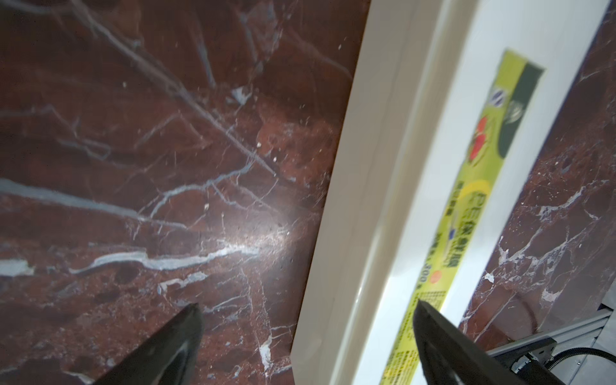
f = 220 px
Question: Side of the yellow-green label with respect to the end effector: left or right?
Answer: right

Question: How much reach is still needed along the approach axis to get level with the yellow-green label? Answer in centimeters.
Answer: 4.4 cm

